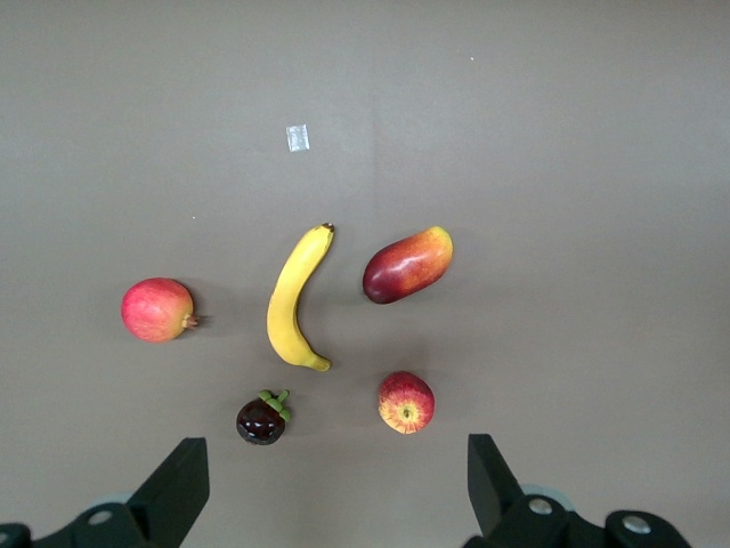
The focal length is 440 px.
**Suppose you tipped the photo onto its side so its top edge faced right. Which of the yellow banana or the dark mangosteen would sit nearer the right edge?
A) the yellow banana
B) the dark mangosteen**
A

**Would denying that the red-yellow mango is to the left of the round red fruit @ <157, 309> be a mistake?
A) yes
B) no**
B

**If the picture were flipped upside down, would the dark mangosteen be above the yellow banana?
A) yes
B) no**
A

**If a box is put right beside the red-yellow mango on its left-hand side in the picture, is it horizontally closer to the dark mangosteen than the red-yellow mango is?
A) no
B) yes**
B

